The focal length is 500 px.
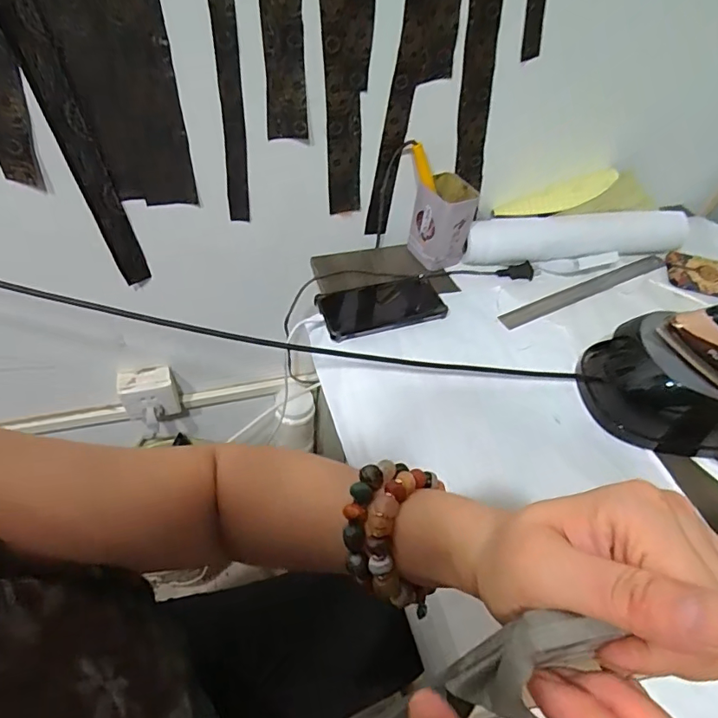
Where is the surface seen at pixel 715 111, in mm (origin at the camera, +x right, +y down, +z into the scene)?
(535, -372, 749)

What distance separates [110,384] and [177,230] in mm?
312

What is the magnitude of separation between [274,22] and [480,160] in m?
0.334

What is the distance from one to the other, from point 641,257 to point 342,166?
1.593ft

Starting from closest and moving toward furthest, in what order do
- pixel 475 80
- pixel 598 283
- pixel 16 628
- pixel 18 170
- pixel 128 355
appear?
pixel 16 628 → pixel 18 170 → pixel 475 80 → pixel 598 283 → pixel 128 355

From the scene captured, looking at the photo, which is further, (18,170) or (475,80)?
(475,80)

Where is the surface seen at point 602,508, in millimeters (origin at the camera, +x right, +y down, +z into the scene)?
(89, 55, 184)

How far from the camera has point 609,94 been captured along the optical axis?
27.38 inches

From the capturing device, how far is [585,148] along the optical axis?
2.473ft

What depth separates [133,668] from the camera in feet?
0.862

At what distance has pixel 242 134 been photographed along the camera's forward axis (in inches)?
23.76

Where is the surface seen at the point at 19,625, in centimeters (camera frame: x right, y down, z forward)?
(-14.7, 11.5, 21.7)

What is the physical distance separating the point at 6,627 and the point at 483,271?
0.677 meters

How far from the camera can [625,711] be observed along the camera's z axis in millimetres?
162

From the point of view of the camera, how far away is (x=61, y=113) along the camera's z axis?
525 millimetres

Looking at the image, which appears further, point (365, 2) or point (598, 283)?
point (598, 283)

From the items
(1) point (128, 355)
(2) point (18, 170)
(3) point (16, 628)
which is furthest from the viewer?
(1) point (128, 355)

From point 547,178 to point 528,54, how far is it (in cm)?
20.5

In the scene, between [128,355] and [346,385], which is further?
[128,355]

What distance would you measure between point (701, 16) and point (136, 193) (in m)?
0.748

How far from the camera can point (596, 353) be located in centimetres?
64.7

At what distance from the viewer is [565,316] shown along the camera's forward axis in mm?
703

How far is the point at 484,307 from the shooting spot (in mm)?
690
